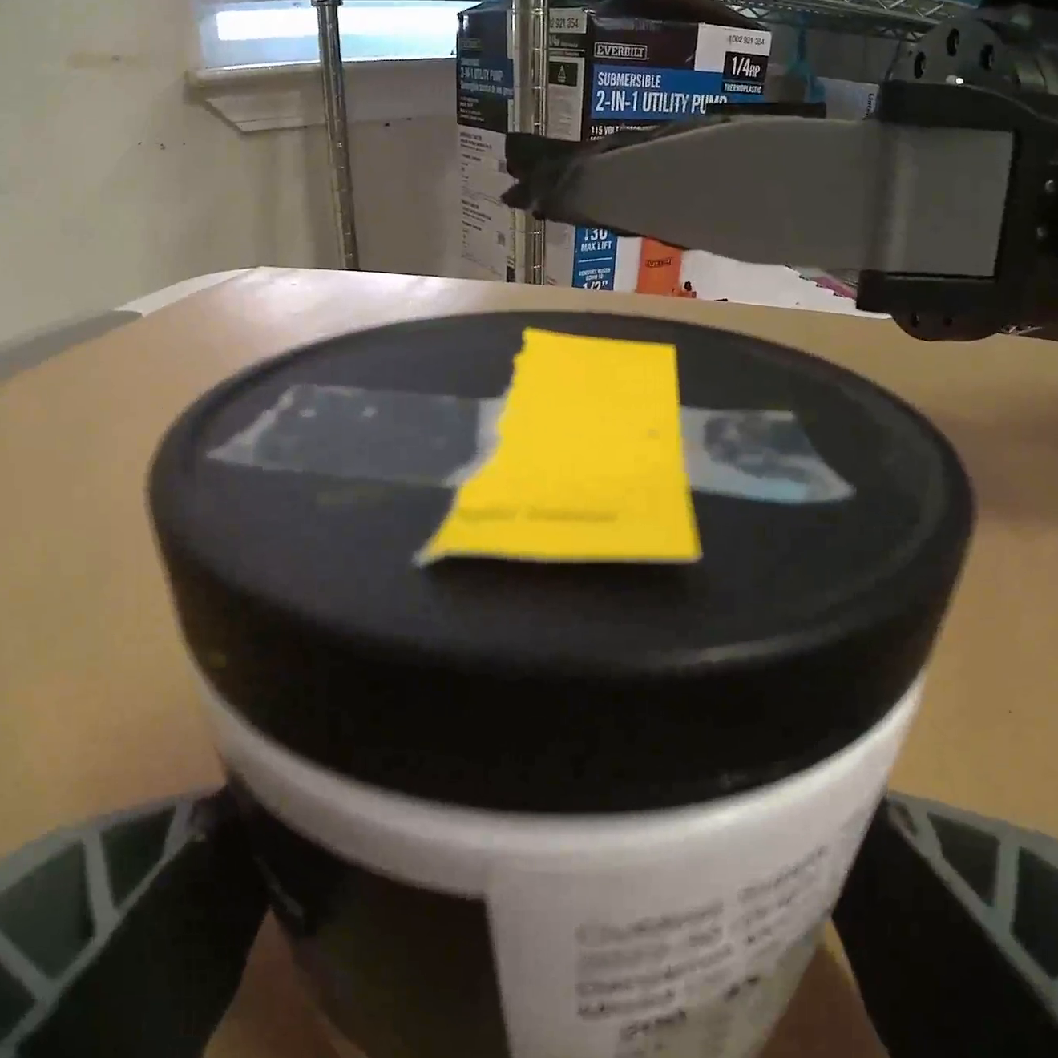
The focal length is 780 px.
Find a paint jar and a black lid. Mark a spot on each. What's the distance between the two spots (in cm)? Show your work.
Paint jar: pixel (563, 804), depth ≈ 5.3 cm
Black lid: pixel (478, 683), depth ≈ 4.8 cm
Gap across the image ≈ 1.1 cm
Depth gap = 5.3 - 4.8 = 0.5 cm
Distance = √(gap across the image² + depth gap²) = √(1.1² + 0.5²) = 1.2 cm
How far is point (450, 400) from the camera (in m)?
0.077
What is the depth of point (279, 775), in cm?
6.1
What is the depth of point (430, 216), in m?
0.986
